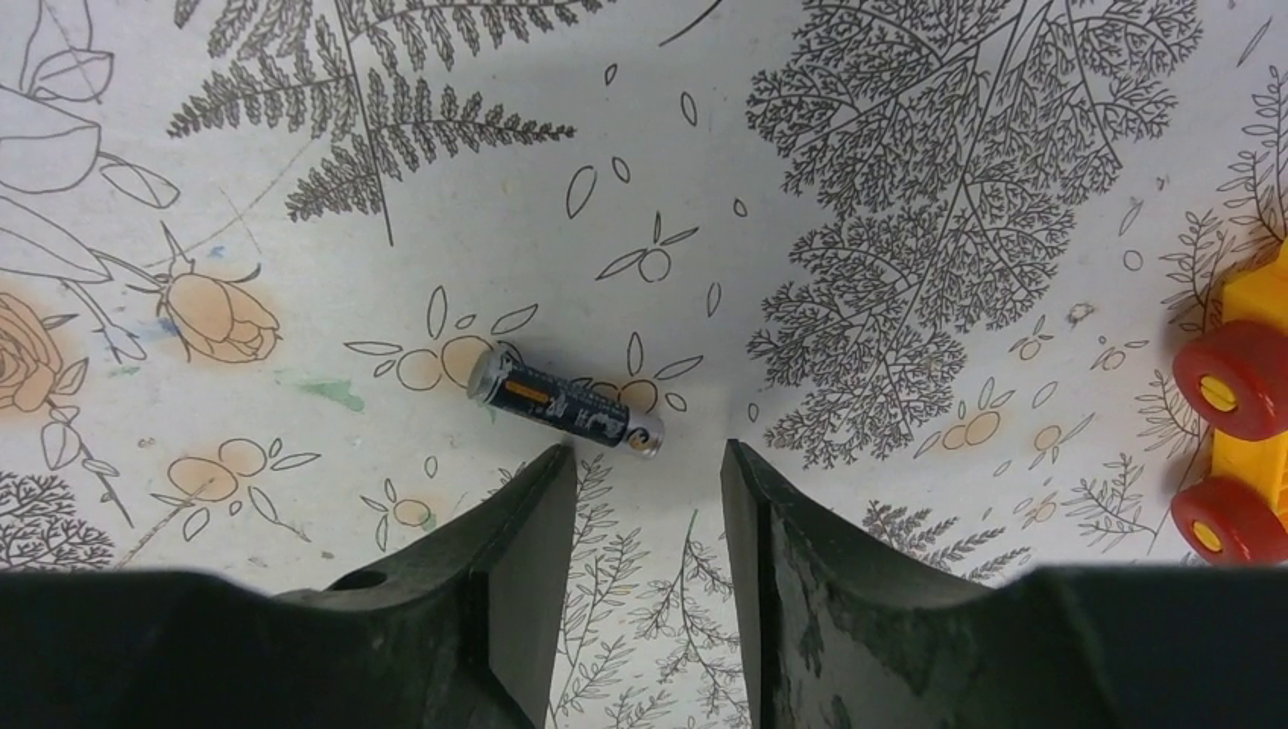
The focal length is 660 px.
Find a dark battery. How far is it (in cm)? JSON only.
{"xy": [512, 386], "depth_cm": 13.2}
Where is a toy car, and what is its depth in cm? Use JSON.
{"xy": [1232, 365], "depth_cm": 15.0}
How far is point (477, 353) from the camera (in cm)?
13.1
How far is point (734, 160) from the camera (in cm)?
12.0
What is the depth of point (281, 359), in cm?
12.3
